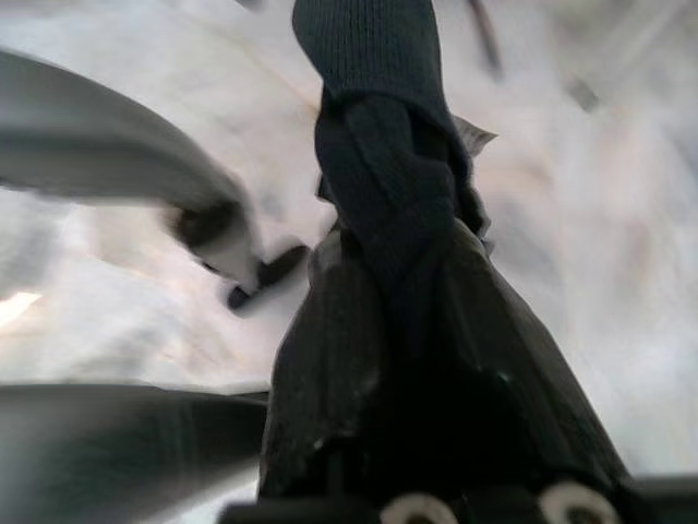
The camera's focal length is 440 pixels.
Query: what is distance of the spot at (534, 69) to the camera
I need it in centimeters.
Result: 93.7 centimeters
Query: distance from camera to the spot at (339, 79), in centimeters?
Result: 8.0 centimeters
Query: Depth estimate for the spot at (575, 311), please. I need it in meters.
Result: 0.818 meters
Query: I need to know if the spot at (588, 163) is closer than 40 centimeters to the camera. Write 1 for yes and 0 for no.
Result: 0
